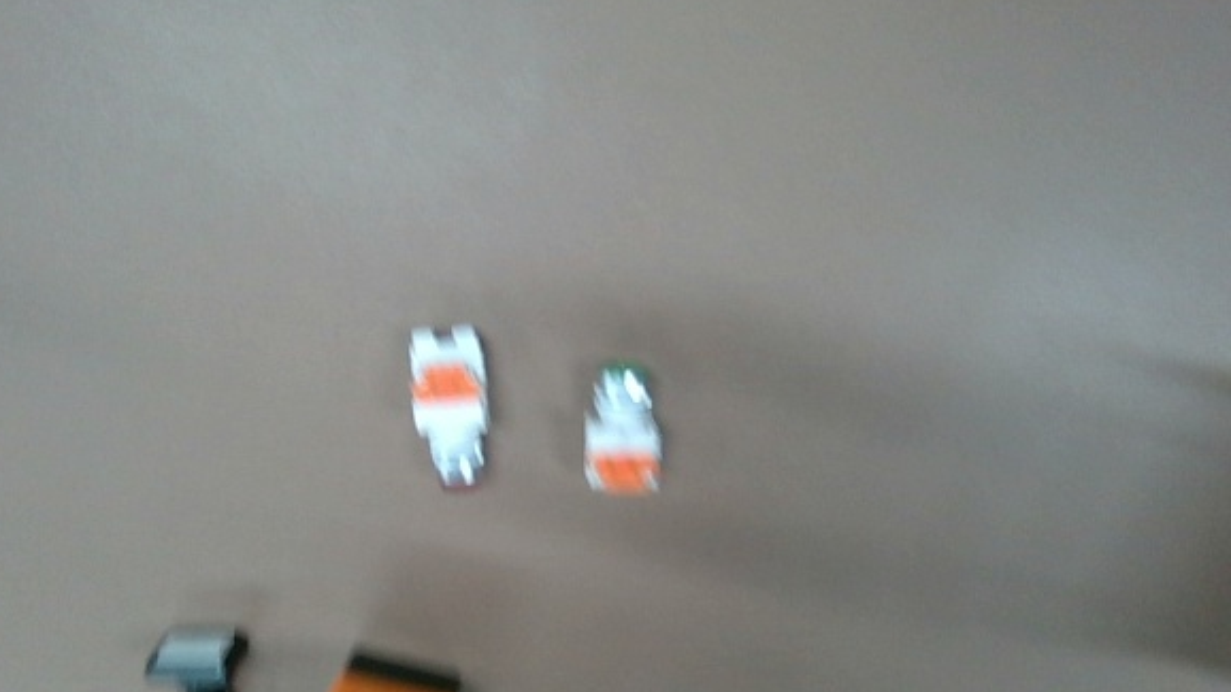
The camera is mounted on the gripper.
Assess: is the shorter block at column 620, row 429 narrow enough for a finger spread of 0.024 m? no
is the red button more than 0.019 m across yes
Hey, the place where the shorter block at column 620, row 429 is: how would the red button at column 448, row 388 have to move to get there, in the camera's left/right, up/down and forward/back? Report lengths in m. 0.091 to the right, then 0.021 down, then 0.003 forward
